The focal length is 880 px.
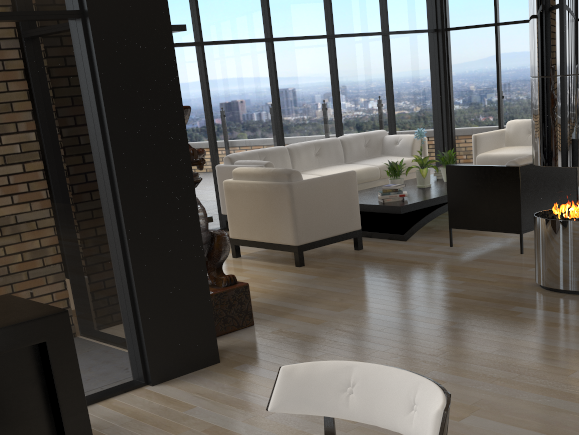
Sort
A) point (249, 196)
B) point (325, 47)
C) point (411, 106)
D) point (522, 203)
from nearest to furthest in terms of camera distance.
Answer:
point (522, 203), point (249, 196), point (325, 47), point (411, 106)

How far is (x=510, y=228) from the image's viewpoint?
7.59m

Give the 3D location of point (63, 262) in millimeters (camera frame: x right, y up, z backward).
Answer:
(-1204, -249, -4867)

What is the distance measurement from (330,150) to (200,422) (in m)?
6.83

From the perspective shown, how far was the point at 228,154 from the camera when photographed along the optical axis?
34.4 ft

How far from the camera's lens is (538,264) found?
6321 millimetres

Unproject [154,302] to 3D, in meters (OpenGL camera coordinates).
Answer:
(-0.77, -0.49, -5.12)

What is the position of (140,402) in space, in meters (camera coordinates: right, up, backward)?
(-0.83, -1.02, -4.88)

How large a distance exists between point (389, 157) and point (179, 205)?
20.9 feet

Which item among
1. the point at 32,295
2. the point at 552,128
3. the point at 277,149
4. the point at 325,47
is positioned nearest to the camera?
the point at 32,295

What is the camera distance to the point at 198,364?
5.33m

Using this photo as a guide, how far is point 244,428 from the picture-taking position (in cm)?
432

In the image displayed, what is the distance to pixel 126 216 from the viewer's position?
4988mm

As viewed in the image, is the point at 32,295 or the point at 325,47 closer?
the point at 32,295

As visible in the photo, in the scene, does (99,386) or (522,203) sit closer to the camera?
(99,386)

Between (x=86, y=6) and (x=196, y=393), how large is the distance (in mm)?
2088

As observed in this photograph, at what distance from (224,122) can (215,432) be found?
21.2 ft

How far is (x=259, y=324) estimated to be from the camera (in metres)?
6.21

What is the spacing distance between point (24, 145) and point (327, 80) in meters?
7.06

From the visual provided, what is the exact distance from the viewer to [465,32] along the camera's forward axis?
12551 mm

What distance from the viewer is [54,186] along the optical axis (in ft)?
15.8

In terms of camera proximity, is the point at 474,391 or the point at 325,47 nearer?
the point at 474,391

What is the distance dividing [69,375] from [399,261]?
4.22 metres
